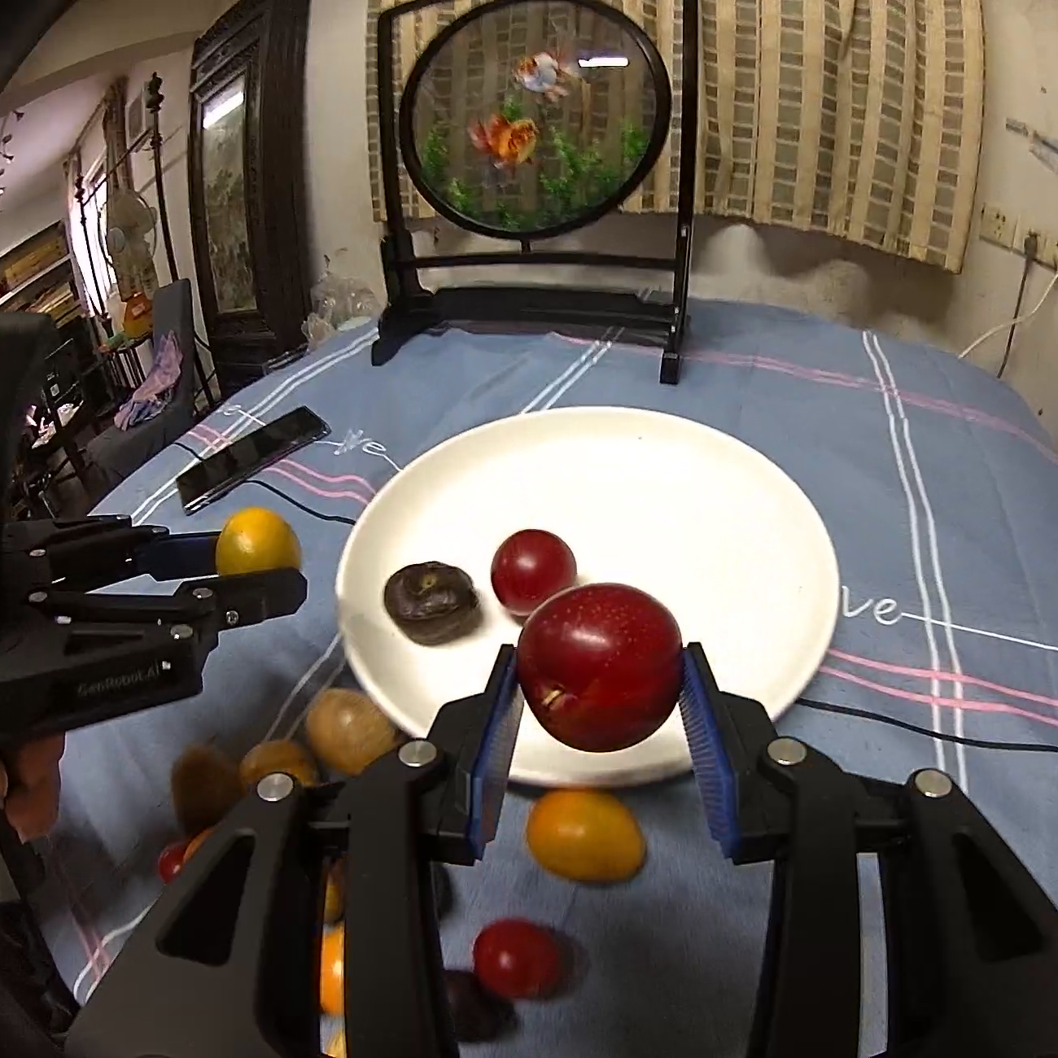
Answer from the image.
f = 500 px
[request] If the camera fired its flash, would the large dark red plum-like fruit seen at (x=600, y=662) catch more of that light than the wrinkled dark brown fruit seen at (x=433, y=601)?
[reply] Yes
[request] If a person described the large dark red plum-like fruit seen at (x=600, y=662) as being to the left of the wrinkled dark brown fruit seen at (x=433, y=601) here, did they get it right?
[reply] No
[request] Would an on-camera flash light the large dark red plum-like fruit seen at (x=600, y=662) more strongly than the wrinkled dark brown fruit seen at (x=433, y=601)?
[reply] Yes
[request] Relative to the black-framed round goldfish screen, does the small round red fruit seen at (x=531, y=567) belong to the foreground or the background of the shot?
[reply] The foreground
